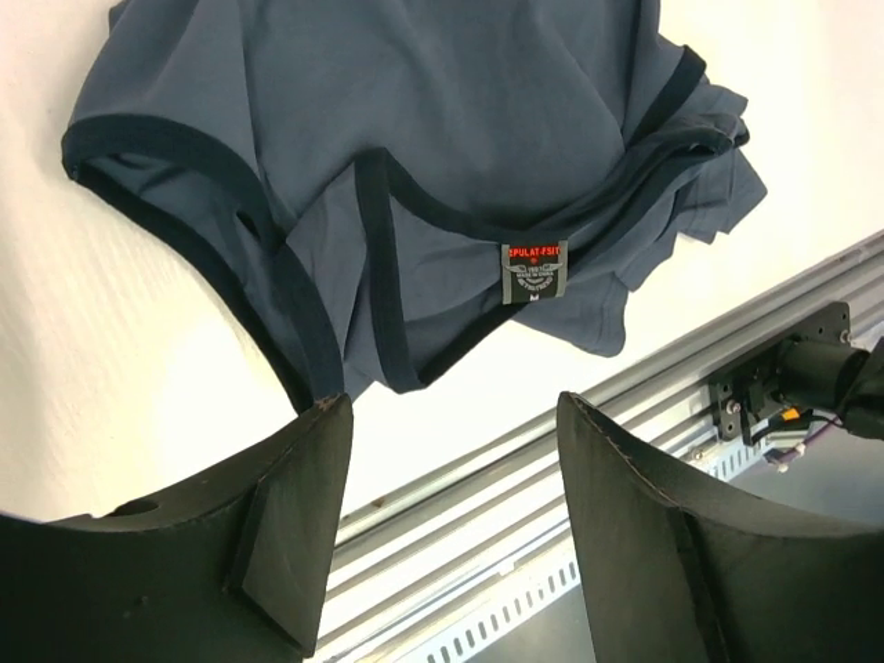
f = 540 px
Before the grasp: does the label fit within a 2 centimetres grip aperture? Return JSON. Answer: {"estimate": false}
